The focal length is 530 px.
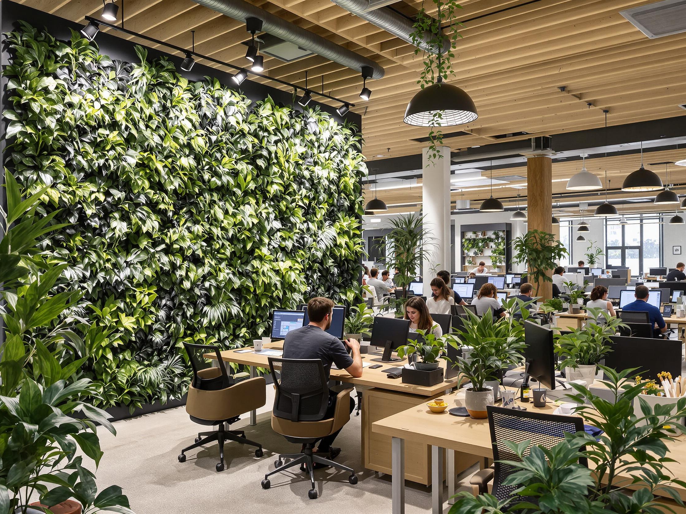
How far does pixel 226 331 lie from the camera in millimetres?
6370

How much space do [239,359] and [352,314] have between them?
7.04ft

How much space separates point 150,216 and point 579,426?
188 inches

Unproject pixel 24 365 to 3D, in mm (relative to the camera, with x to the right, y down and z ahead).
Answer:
(-1360, 463, 2278)

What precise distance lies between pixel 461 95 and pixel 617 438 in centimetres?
271

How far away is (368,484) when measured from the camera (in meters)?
4.02

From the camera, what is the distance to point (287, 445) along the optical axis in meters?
4.89

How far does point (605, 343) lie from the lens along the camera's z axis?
361 cm

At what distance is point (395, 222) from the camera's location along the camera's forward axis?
828 centimetres

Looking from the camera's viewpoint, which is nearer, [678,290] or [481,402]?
[481,402]

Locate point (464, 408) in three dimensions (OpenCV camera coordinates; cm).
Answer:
(76, 94, 327)

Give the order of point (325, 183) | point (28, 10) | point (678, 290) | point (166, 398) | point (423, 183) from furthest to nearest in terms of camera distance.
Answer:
point (678, 290)
point (423, 183)
point (325, 183)
point (166, 398)
point (28, 10)

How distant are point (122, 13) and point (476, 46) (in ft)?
12.0

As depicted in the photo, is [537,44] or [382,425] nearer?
[382,425]

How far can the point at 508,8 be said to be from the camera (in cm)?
496

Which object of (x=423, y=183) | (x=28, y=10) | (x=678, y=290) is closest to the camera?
(x=28, y=10)

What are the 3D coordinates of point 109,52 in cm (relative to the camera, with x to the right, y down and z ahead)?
(-240, -210, 546)

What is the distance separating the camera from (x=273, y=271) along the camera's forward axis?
681 cm

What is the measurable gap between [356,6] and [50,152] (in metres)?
3.09

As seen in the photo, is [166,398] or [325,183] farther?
[325,183]

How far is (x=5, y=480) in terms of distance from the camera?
1814 millimetres

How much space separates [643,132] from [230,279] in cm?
729

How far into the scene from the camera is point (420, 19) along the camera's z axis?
4659 mm
